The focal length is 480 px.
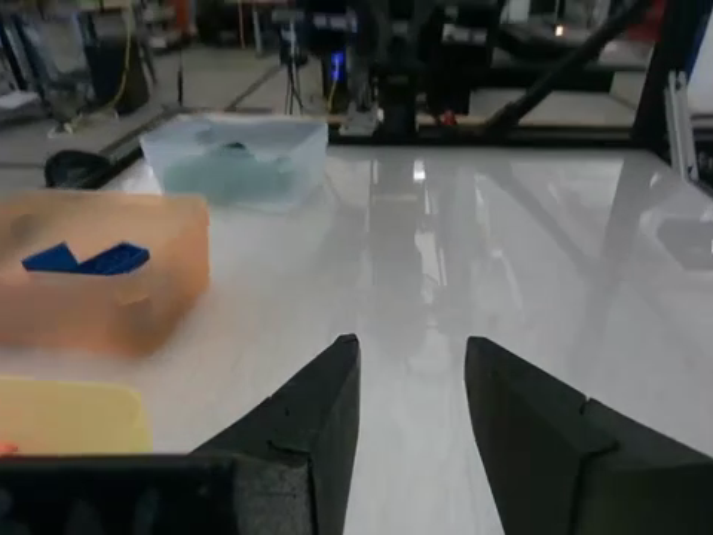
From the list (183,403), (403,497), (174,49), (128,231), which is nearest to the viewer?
(403,497)

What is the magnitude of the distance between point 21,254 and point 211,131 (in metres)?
0.279

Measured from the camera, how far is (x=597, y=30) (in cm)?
60.8

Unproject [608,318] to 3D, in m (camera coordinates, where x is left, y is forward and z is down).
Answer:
(-0.186, 0.348, 0.038)

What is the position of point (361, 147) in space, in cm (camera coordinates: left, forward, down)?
(-0.8, 69.8, -17.3)

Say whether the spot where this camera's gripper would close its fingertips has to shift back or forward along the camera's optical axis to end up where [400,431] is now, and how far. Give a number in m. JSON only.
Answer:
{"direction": "forward", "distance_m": 0.160}

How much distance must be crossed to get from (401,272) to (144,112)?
4.351 m

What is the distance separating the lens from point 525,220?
1.608ft

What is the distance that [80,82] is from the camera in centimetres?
420.7

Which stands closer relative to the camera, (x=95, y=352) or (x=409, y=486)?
(x=409, y=486)

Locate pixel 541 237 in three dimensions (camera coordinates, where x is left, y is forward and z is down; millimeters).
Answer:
(-179, 461, -29)

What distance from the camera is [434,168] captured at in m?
0.621

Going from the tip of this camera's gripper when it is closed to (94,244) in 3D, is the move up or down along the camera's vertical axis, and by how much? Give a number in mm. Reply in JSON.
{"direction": "up", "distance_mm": 40}

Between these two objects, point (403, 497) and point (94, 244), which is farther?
point (94, 244)

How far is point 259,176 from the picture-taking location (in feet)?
1.661

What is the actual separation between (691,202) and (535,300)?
0.955ft

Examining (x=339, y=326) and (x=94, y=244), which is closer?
(x=339, y=326)

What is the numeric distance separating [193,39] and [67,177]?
5477 mm

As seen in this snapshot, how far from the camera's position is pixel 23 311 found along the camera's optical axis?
0.319 meters

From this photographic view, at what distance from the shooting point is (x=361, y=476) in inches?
9.68

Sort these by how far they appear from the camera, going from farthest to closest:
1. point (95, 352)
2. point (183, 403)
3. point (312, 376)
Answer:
point (95, 352) → point (183, 403) → point (312, 376)

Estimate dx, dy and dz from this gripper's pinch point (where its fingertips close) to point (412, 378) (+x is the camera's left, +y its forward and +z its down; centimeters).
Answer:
(-2.2, 19.5, 5.0)

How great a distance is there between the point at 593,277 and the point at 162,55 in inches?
233.16

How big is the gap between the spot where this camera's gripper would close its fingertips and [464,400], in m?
0.195

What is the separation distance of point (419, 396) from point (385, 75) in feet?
1.658

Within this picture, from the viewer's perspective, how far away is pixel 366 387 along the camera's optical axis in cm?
30.0

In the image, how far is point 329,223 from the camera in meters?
0.495
